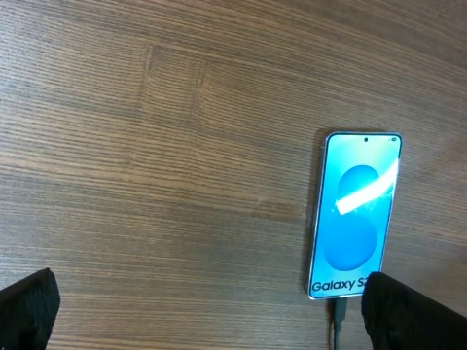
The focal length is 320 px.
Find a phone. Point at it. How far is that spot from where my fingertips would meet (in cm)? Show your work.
Where the fingertips would meet: pixel (212, 287), depth ~ 9.5 cm
Phone: pixel (363, 154), depth ~ 25.1 cm
Ahead = object depth - fingertip depth = 25.1 - 9.5 = 15.6 cm
Right of the fingertips ~ 11.9 cm
Down from the fingertips ~ -5.1 cm
Distance = sqrt(ahead**2 + right**2 + down**2) = sqrt(15.6**2 + 11.9**2 + (-5.1)**2) = 20.3 cm
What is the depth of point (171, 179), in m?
0.229
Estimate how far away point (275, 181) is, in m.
0.248
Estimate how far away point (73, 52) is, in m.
0.197
